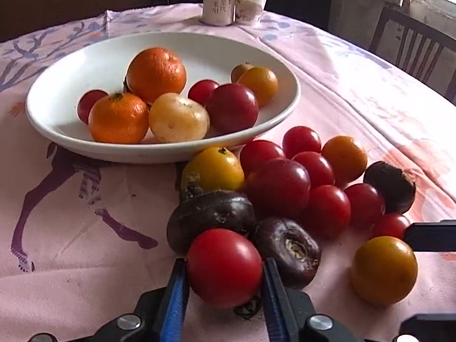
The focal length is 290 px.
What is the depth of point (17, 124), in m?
0.234
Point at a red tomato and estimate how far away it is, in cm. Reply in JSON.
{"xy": [224, 267], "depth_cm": 10.7}
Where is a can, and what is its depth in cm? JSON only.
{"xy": [218, 4], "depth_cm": 49.0}
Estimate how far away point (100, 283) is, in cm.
13.9
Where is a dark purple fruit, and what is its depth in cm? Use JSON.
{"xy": [287, 247], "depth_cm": 13.9}
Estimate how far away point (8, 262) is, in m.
0.137
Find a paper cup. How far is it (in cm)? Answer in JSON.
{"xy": [252, 4], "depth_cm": 50.3}
